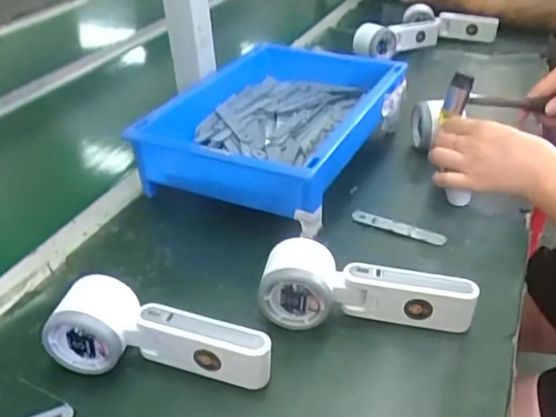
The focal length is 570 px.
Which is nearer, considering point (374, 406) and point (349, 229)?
point (374, 406)

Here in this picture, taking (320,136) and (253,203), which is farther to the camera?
(320,136)

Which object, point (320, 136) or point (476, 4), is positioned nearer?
point (320, 136)

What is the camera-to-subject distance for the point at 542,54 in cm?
105.7

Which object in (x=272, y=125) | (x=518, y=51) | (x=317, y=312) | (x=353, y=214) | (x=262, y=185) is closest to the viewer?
(x=317, y=312)

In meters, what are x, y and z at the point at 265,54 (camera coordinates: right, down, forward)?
(-0.016, -0.211, 0.777)

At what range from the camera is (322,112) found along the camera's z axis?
2.324 feet

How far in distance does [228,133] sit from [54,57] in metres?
0.866

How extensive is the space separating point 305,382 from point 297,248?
107mm

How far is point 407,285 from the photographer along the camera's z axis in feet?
1.453

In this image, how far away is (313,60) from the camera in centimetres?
78.7

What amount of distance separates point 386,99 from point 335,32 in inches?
21.30

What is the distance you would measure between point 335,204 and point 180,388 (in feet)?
0.897

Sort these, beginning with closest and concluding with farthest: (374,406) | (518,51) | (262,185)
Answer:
1. (374,406)
2. (262,185)
3. (518,51)

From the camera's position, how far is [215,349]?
0.404 metres

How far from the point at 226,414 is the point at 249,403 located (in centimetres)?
1.9

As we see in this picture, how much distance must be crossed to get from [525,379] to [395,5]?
39.72 inches

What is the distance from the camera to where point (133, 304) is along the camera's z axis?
0.434 metres

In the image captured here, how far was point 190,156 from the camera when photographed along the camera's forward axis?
0.551m

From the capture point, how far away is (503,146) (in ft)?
1.793

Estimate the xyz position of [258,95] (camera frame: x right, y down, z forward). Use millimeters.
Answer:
(-25, -147, 738)

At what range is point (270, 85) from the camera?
2.496ft

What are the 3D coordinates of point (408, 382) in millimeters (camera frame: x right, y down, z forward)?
(96, 129, 420)
